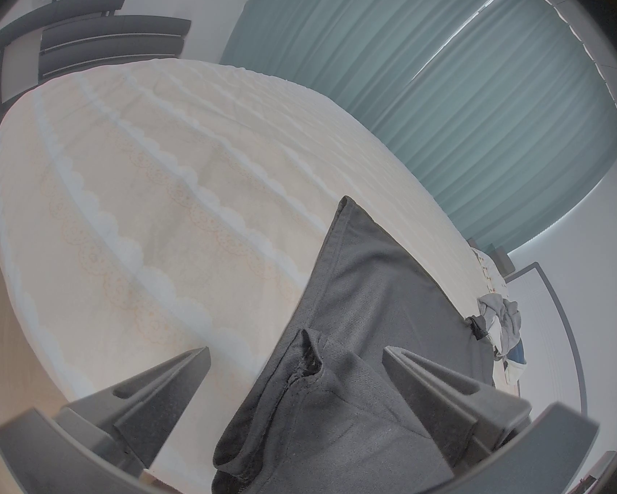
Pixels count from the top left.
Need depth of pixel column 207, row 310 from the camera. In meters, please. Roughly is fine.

0.10 m

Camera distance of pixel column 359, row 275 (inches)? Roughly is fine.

8 in

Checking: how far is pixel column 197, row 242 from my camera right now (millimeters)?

120 mm

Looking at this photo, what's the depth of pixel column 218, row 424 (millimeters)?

69 mm

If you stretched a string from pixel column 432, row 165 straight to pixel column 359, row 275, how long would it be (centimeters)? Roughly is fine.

161 cm

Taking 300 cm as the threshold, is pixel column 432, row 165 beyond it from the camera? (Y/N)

N

